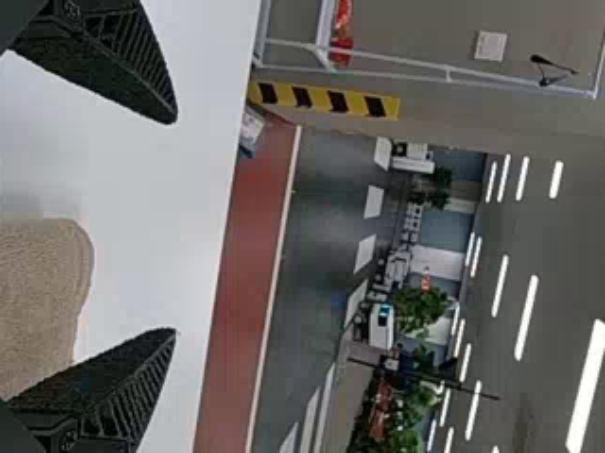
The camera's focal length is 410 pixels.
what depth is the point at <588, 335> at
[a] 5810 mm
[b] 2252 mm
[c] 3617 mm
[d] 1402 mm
[c] 3617 mm
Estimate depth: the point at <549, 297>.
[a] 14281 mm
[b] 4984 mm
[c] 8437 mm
[b] 4984 mm
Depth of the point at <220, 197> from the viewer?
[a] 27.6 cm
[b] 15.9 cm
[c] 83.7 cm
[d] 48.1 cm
[d] 48.1 cm
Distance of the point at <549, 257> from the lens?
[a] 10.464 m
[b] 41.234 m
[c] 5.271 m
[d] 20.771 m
[c] 5.271 m
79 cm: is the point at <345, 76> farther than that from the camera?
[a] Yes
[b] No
[a] Yes
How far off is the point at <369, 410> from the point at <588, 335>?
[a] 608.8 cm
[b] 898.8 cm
[b] 898.8 cm
